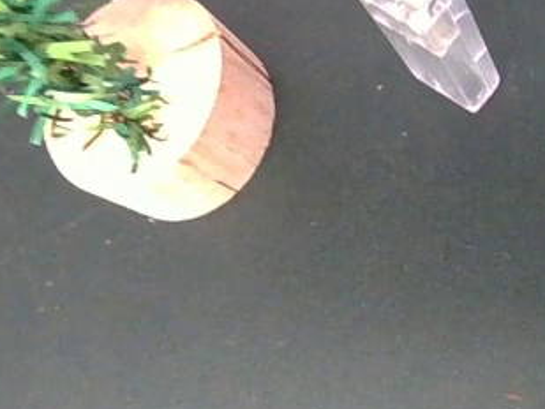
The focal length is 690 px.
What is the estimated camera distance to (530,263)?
0.256 m

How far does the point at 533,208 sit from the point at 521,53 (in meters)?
0.063

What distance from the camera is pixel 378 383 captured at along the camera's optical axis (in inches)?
10.56

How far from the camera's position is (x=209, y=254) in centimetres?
31.7

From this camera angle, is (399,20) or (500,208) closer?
(399,20)

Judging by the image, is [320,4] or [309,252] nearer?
[309,252]

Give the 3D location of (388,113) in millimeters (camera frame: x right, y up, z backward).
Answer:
(49, 38, -296)

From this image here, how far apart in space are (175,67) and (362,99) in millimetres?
81

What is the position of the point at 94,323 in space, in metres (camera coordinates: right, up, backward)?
(-0.088, -0.059, -0.335)

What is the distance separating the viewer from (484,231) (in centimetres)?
26.6

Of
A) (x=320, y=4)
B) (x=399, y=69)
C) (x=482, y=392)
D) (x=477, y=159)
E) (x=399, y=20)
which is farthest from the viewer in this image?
(x=320, y=4)

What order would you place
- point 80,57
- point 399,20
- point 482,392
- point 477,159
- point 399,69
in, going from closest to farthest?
1. point 80,57
2. point 399,20
3. point 482,392
4. point 477,159
5. point 399,69

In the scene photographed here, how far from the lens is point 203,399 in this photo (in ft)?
0.980

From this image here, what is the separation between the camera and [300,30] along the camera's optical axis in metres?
0.326

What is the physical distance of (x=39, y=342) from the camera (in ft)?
1.141

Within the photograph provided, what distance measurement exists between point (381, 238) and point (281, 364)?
6.7 cm

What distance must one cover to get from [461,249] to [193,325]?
12.3cm

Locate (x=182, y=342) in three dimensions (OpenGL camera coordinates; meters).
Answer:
(-0.041, -0.063, -0.311)

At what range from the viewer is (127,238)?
1.113 ft

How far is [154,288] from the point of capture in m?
0.325

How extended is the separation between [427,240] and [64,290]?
0.186m

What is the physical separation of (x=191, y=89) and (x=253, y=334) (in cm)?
10.7

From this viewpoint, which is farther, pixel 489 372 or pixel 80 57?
pixel 489 372
